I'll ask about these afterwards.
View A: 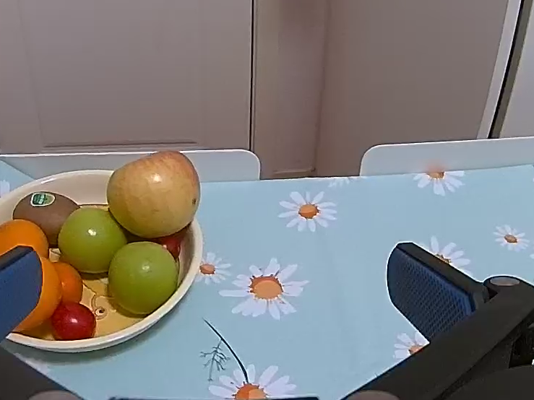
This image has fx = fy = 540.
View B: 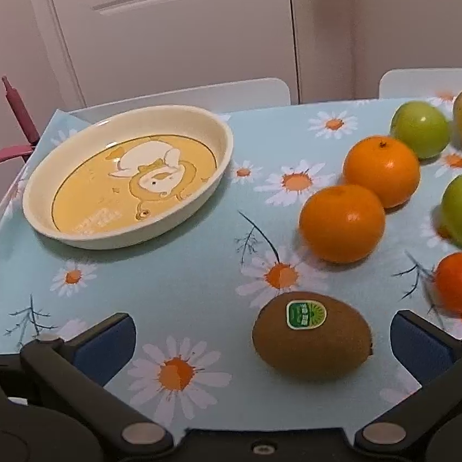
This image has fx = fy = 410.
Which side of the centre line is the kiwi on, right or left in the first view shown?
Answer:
left
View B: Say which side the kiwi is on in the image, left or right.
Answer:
right
